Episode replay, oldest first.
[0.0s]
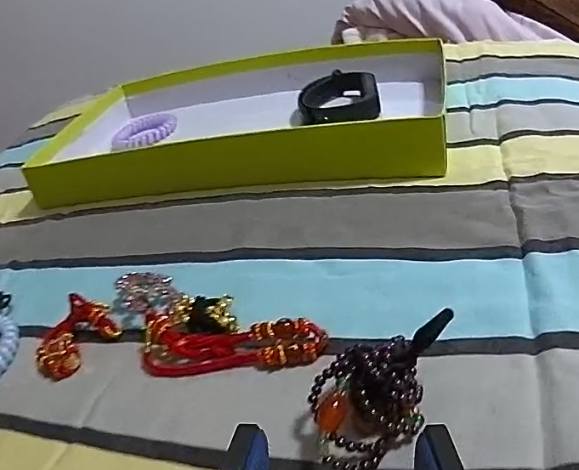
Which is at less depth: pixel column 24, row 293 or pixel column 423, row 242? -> pixel column 423, row 242
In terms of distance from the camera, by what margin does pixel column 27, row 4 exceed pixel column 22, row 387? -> roughly 0.934 meters
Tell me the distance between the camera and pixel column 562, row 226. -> roughly 0.208 meters
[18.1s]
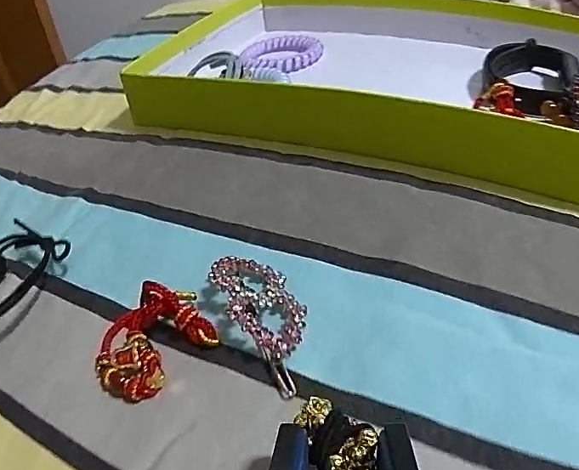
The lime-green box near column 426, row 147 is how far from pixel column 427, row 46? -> roughly 0.145 meters
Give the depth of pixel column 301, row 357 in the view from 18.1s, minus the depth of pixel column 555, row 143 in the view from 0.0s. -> -0.106 meters
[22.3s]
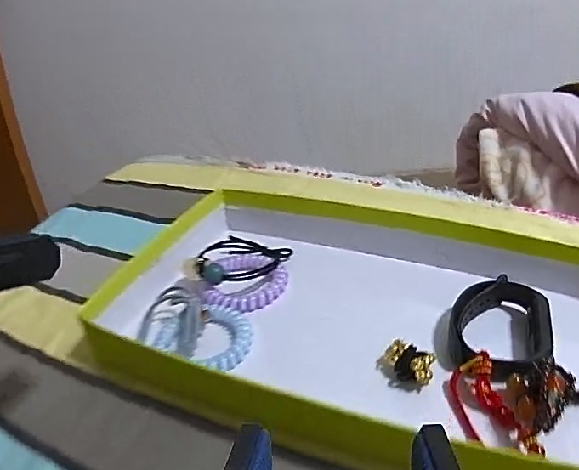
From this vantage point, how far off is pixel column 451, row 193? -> roughly 0.395 meters
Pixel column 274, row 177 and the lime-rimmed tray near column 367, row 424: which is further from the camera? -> pixel column 274, row 177
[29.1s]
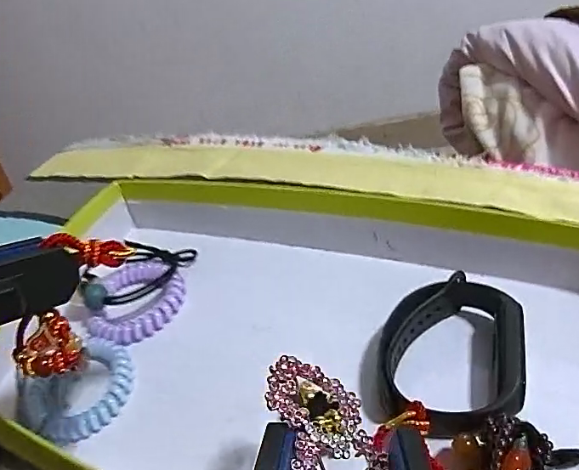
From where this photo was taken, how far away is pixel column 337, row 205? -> roughly 0.246 meters
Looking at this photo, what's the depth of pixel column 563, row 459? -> roughly 0.144 meters
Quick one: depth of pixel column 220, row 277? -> roughly 0.259 meters
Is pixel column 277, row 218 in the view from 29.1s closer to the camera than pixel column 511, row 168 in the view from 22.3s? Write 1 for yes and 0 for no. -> 1
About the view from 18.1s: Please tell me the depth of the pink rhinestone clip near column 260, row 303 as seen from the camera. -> roughly 0.171 meters
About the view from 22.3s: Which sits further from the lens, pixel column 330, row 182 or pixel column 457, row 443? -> pixel column 330, row 182
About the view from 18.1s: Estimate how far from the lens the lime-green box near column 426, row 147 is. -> roughly 0.210 meters
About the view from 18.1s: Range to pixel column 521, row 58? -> roughly 0.270 meters
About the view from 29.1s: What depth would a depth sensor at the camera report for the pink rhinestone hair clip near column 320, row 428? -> roughly 0.124 meters
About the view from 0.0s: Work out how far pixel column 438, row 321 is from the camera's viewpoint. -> roughly 0.179 meters
